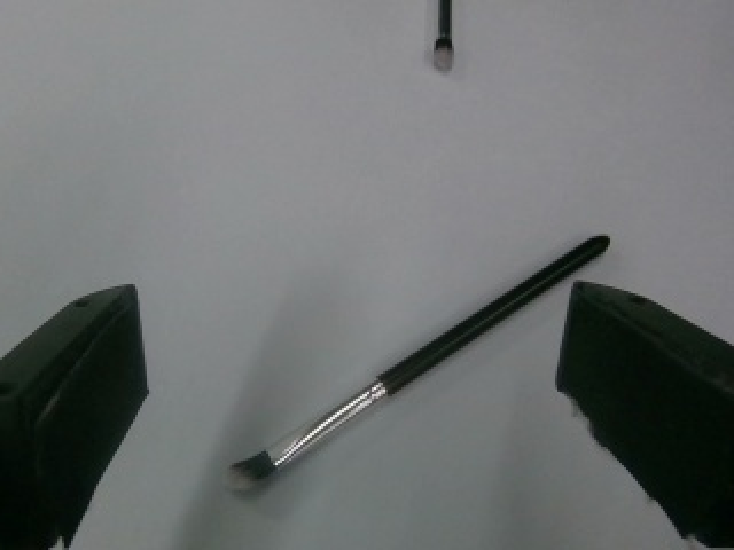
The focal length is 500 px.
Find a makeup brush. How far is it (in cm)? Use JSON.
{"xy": [251, 470], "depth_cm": 14.7}
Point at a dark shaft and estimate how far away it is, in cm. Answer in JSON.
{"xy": [469, 328], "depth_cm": 16.5}
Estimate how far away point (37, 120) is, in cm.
19.4
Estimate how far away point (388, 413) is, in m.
0.16
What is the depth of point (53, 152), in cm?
18.9
